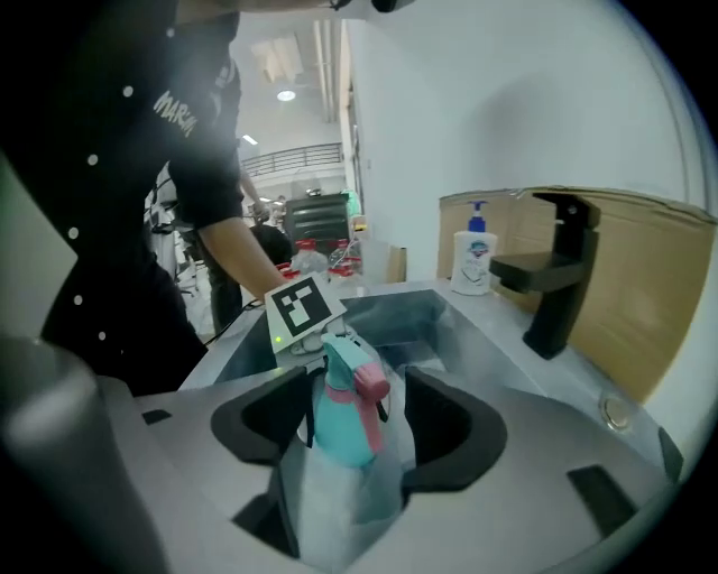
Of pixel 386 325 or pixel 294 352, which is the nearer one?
pixel 294 352

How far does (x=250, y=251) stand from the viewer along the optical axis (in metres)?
0.261

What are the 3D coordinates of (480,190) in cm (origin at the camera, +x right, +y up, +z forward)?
(29.8, 22.9, 32.0)

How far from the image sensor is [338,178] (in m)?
4.767

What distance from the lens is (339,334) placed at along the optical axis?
18.9 centimetres

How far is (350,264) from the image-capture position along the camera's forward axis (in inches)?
36.19

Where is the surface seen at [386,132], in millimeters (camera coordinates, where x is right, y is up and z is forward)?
(197, 990, 869)

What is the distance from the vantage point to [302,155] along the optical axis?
425.3cm

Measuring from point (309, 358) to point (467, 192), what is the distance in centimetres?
51.0

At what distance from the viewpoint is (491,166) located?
269 mm

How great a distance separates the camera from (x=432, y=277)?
2.133 ft

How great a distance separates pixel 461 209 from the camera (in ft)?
1.300

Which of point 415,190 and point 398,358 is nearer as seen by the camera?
point 398,358

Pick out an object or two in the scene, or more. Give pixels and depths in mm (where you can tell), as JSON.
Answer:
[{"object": "soap dispenser", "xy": [475, 264], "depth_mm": 265}, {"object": "black faucet", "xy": [555, 285]}]

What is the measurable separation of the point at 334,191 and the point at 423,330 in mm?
5504

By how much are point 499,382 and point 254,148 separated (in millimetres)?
6113

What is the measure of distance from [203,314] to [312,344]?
8.423 feet

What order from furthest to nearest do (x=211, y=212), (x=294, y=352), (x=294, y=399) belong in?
(x=211, y=212) > (x=294, y=352) > (x=294, y=399)
